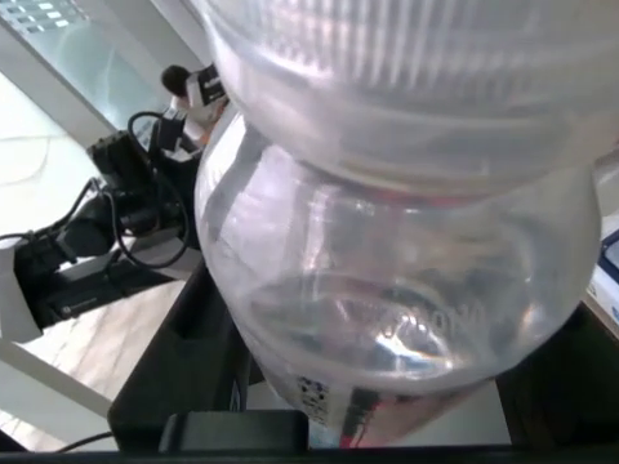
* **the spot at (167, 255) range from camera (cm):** 75.2
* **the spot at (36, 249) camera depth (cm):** 74.3
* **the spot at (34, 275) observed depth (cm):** 74.5
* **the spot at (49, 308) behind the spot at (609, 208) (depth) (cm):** 22.6
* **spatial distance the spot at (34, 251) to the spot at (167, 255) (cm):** 22.5
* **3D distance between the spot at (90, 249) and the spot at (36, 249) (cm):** 9.9
